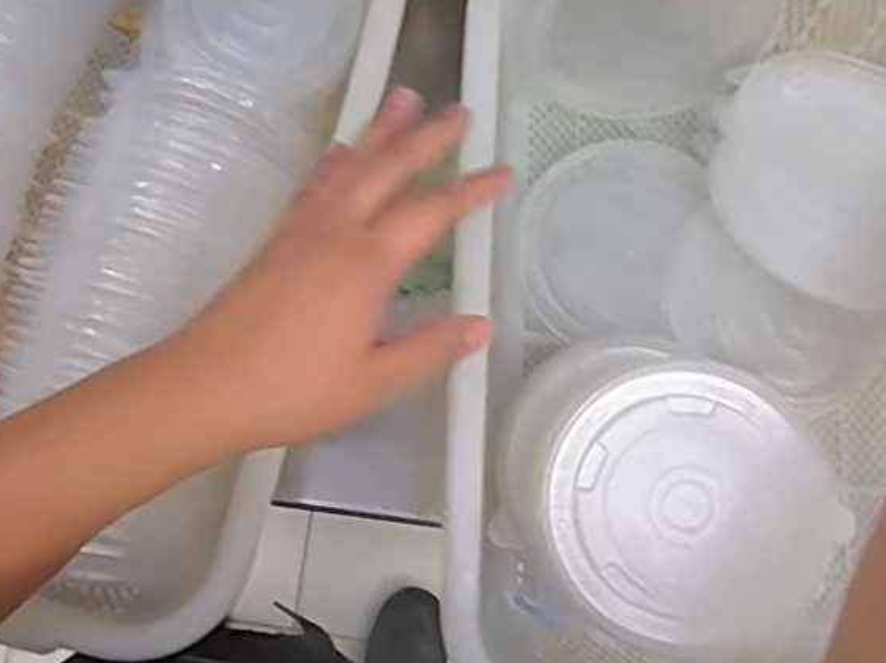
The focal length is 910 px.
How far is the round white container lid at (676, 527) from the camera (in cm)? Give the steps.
Edges: (538, 519), (851, 519)
Physical span ≈ 14.9 cm
Span in pixels = 851 - 538 = 313 px
Distance from the camera = focal length · physical span / span in pixels = 910 · 14.9 / 313 = 43.3 cm
